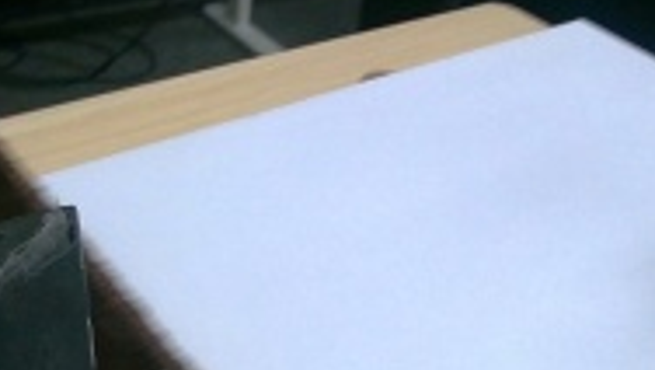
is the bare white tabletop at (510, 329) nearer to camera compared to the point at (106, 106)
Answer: yes
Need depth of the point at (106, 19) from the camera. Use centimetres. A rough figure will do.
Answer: I'd say 220 centimetres.
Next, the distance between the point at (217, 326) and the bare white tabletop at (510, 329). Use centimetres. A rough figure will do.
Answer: About 15 centimetres, straight-line.
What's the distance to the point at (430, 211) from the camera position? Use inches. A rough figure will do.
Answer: Estimated at 18 inches.
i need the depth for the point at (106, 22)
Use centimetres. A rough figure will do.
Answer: 217 centimetres, roughly.
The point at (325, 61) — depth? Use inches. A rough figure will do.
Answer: I'd estimate 26 inches.
